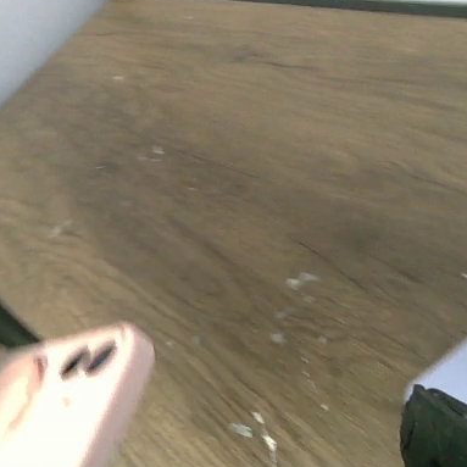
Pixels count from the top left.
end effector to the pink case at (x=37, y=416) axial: 2.6in
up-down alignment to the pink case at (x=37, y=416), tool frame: 2.6in down
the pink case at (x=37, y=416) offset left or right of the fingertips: 2.1in left
